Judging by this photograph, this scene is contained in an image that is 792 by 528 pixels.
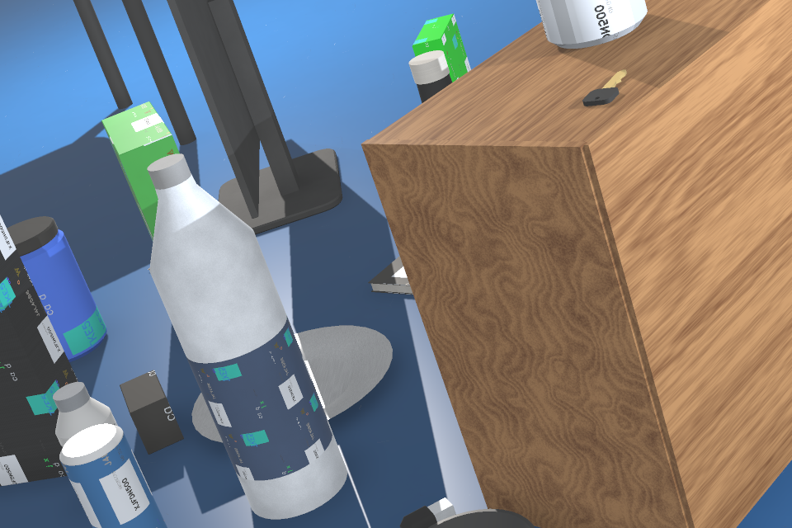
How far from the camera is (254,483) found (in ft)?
3.85

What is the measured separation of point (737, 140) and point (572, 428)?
0.23 metres

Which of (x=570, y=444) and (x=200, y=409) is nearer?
(x=570, y=444)

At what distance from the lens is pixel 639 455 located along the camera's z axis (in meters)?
0.94

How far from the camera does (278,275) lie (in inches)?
65.02

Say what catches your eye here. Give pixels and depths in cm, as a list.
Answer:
- box (151, 412): 134.4 cm
- plug (428, 515): 108.8 cm

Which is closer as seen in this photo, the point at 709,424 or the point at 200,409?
the point at 709,424

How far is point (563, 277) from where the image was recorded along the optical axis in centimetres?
90.6

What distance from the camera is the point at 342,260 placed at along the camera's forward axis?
163.3 centimetres

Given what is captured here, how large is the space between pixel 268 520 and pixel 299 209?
0.67 metres

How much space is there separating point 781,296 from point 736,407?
9.2 centimetres

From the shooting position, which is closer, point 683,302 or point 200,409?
point 683,302

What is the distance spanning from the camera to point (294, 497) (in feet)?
3.85

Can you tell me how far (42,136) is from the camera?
2582 millimetres

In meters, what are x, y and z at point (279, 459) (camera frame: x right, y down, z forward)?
(-0.095, 0.159, 1.157)

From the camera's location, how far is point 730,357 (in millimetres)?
969

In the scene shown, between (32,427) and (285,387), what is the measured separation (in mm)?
335

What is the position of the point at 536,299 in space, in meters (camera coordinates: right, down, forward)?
(0.092, 0.023, 0.933)
